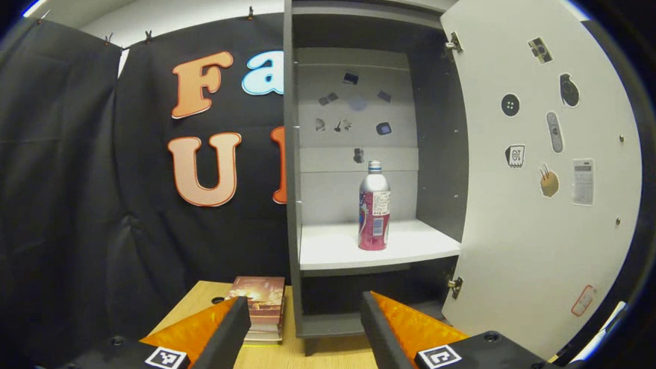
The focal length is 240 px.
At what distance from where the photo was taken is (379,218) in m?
0.47

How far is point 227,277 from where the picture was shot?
0.91 m

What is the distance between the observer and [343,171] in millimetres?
702

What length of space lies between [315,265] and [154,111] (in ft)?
3.21

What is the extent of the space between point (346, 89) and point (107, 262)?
1176 mm

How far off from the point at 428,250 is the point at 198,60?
1.15 metres

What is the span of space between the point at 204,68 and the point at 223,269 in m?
1.00

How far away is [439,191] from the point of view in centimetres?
59.2

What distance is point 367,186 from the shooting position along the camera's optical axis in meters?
0.47

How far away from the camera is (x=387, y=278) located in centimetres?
68.3

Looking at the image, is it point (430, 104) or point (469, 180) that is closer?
point (469, 180)

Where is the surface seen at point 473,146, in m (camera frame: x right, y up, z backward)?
(0.298, 0.089, -0.417)

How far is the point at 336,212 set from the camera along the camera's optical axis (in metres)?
0.71

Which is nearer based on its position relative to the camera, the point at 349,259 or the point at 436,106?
the point at 349,259

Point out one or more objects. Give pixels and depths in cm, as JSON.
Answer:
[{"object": "shelf", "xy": [334, 253], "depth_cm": 47.1}]

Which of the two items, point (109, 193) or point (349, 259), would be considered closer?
point (349, 259)

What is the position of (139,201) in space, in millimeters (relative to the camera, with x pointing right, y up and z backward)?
(-803, -78, -786)

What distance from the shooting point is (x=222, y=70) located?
82.6 centimetres
